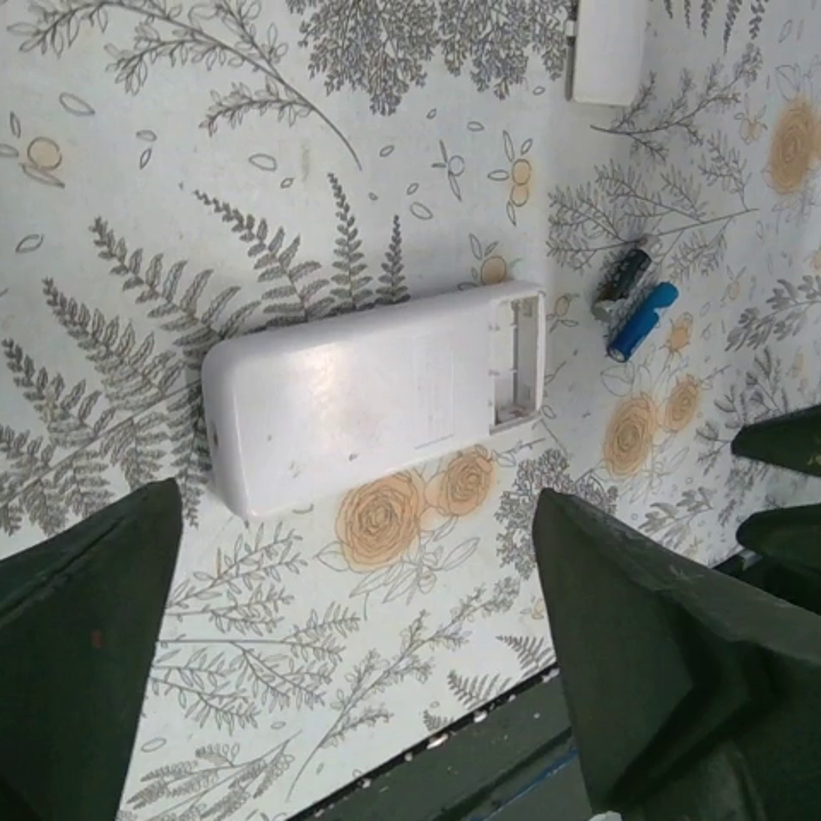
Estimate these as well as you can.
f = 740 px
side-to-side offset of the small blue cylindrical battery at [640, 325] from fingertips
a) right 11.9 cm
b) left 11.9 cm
a) right 11.9 cm
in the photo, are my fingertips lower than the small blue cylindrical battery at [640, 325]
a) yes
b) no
a) yes
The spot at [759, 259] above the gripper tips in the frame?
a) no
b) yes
b) yes
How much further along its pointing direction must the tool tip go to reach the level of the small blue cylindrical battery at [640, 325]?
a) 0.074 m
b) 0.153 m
b) 0.153 m
